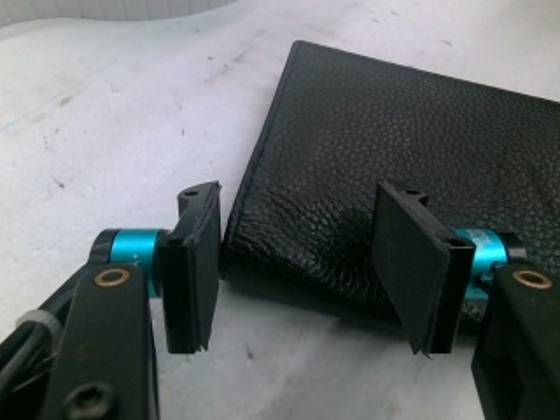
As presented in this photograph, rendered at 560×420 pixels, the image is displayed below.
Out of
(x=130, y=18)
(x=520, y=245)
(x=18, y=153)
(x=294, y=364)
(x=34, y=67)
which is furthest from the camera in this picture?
(x=130, y=18)

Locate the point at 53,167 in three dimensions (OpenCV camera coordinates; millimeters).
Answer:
(-78, -15, 126)

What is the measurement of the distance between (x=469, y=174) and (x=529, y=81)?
98mm

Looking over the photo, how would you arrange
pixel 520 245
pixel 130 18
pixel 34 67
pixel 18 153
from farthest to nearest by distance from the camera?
pixel 130 18 > pixel 34 67 > pixel 18 153 > pixel 520 245

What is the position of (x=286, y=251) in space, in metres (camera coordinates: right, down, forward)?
(0.001, 0.011, 0.099)

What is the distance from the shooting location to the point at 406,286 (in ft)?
0.266

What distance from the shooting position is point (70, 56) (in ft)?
0.517

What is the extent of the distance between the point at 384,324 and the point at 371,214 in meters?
0.030

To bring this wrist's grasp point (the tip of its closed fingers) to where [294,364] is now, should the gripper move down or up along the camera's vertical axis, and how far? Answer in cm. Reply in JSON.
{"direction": "down", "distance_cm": 3.5}

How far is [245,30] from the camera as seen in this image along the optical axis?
0.182m

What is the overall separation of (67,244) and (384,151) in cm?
10.3

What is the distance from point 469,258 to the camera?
68 mm

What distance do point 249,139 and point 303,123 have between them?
0.083 ft

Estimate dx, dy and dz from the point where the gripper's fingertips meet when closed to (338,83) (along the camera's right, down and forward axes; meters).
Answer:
(0.016, -0.054, 0.031)

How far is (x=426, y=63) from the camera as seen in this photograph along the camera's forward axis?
182 millimetres

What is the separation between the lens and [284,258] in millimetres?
102

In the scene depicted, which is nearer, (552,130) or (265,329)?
(265,329)

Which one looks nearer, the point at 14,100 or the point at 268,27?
the point at 14,100

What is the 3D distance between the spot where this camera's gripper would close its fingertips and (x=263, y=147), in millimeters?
28

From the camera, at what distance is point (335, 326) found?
10.7 cm

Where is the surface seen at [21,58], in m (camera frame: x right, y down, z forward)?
(-0.109, -0.064, 0.154)

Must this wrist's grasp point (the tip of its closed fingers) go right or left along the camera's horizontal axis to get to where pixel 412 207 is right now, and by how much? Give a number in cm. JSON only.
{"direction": "right", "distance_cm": 2.4}

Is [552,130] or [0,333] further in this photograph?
[552,130]

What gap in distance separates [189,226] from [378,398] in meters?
0.067

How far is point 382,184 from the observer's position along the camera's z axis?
0.322 ft

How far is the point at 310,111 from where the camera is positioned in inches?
5.17

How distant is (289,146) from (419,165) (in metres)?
0.042
